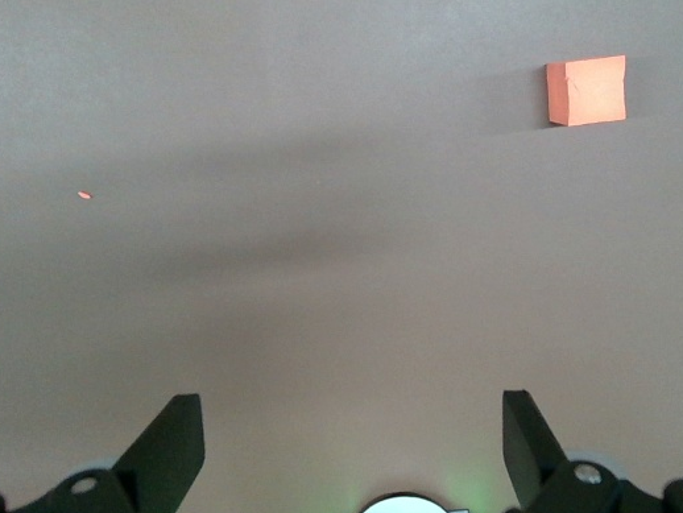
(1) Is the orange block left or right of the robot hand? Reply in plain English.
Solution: In this image, the orange block sits on the gripper's right.
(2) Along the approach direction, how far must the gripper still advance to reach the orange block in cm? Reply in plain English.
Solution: The orange block lies ahead of the gripper tips, along the gripper axis, by 34.6 centimeters.
